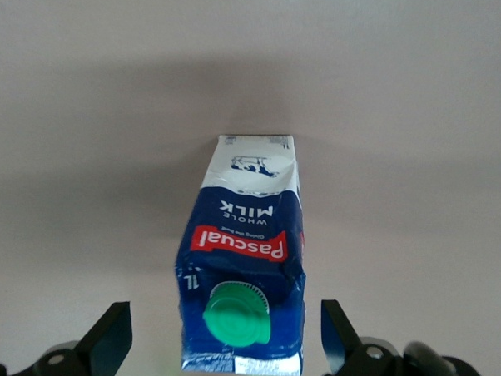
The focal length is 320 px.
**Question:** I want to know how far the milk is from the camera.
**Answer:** ~6.7 inches

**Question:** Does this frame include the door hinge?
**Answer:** no

